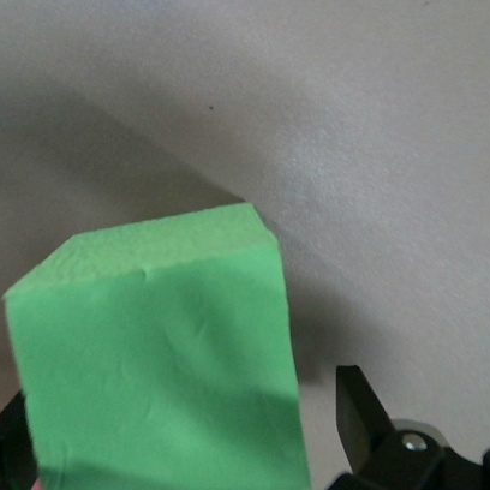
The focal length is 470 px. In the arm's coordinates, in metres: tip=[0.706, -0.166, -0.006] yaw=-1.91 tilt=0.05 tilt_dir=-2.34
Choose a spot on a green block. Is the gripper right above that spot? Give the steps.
Green block: at (156, 359)
Spot straight below the gripper: (200, 372)
Gap right in the image: about -0.008 m
Gap up in the image: about 0.037 m
Image right, in the arm's axes = (cos(yaw), sin(yaw)) = (cos(-1.91), sin(-1.91)) = (-0.333, -0.943)
Image up, in the arm's axes = (-sin(yaw), cos(yaw)) = (0.943, -0.333)
Move = gap right * image right + gap up * image up = -0.008 * (-0.333, -0.943) + 0.037 * (0.943, -0.333) = (0.038, -0.005) m
Goal = tip + move = (0.706, -0.166) + (0.038, -0.005) = (0.744, -0.171) m
Distance to move = sqrt(0.038^2 + (-0.005)^2) = 0.038 m
Lined up (within 0.02 m)? 0.038 >= 0.02, so no
